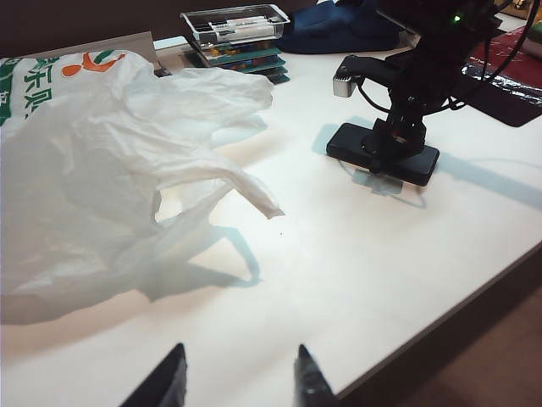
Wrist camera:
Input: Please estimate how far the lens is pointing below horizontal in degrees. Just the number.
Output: 44
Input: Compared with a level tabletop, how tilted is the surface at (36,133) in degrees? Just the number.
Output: 40
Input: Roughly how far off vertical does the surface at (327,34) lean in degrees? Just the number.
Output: 14
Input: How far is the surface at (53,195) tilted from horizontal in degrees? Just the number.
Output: 90
